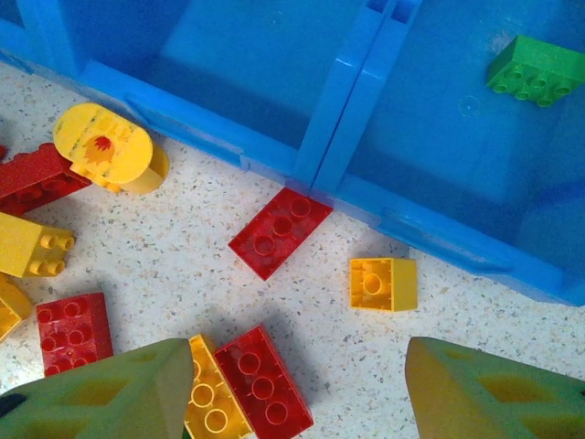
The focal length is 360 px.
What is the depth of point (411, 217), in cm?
18.7
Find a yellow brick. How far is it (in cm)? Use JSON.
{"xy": [382, 283], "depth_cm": 21.4}
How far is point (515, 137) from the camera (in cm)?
25.1
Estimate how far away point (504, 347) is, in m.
0.233
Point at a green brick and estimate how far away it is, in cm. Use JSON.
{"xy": [535, 70], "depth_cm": 22.7}
